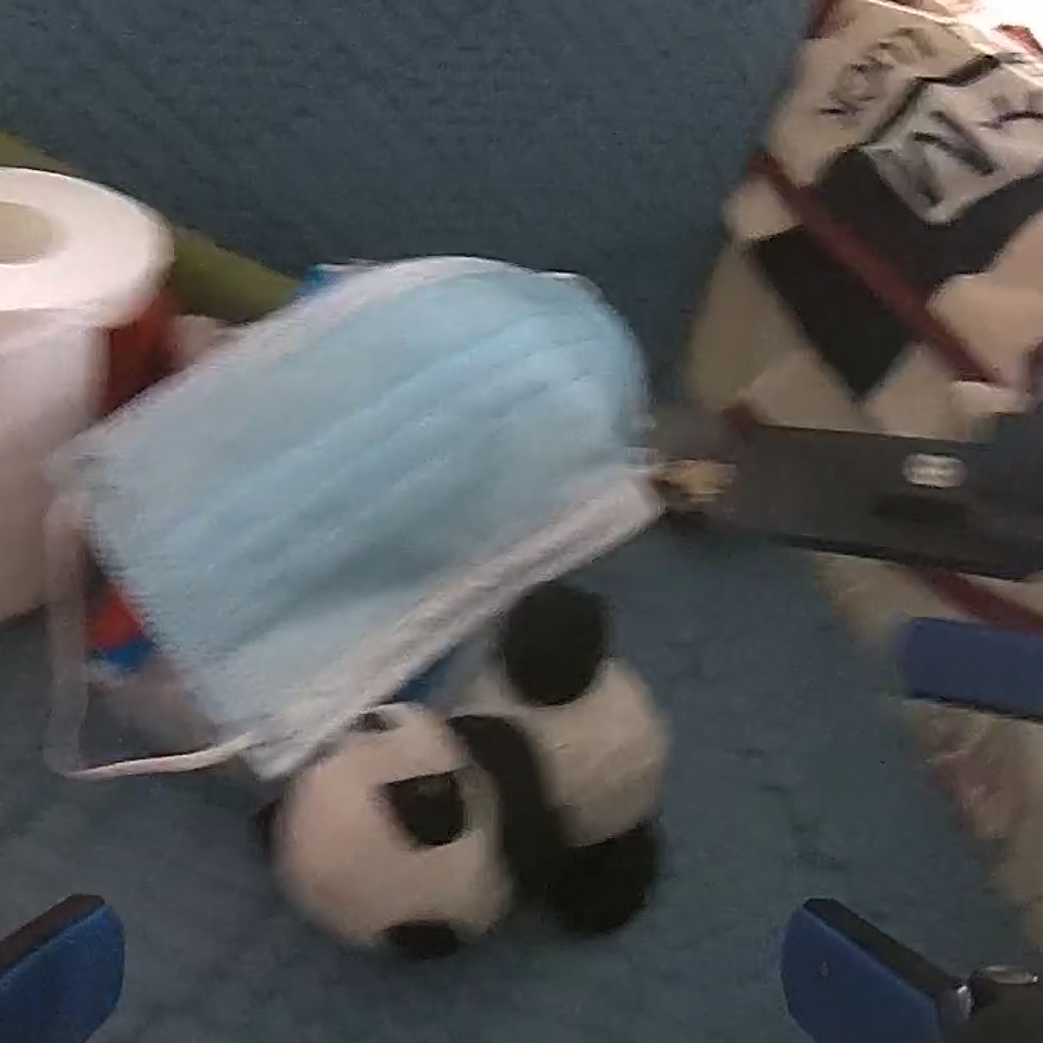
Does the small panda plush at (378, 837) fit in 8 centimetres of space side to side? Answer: yep
